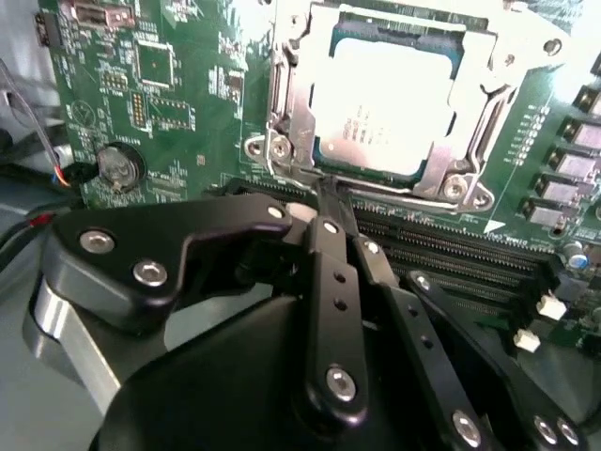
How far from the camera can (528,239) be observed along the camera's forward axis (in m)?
0.149

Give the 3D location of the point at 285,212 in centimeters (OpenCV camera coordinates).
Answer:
(-0.5, -0.3, 11.5)

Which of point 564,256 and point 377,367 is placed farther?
point 564,256

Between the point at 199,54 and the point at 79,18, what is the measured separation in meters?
0.043

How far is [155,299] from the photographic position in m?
0.068

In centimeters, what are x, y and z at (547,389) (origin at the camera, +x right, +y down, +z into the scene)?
(10.5, 7.1, 15.7)

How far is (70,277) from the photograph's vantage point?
0.224ft

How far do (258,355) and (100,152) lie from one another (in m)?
0.146

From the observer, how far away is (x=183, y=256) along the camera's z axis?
0.081m

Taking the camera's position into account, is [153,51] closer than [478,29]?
No

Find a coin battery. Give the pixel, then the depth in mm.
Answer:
(120, 166), 174 mm

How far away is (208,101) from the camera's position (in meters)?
0.152

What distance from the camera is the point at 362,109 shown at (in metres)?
0.131

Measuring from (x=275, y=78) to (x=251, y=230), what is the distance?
64 mm

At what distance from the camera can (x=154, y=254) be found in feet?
0.254

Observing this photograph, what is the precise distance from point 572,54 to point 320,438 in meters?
0.131

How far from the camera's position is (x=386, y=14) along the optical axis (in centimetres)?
11.7

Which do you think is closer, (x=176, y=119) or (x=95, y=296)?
(x=95, y=296)
